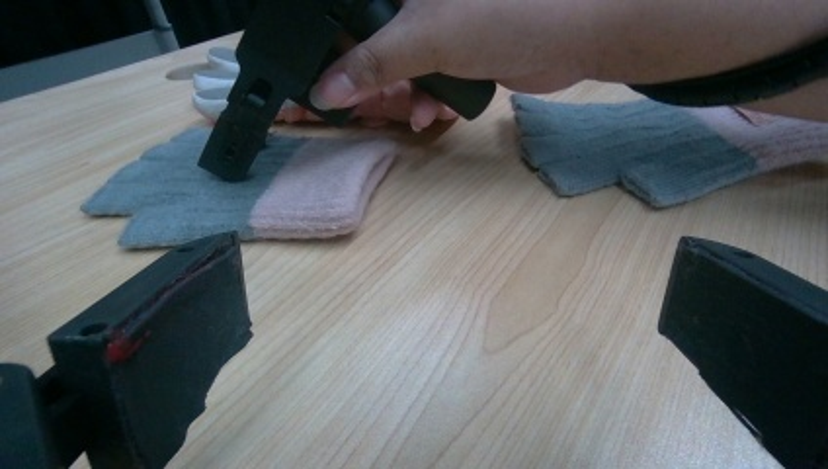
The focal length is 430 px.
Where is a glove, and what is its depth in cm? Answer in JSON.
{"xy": [243, 192], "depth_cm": 22.2}
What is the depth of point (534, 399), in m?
0.14
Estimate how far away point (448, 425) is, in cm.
13.0
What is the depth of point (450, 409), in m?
0.13
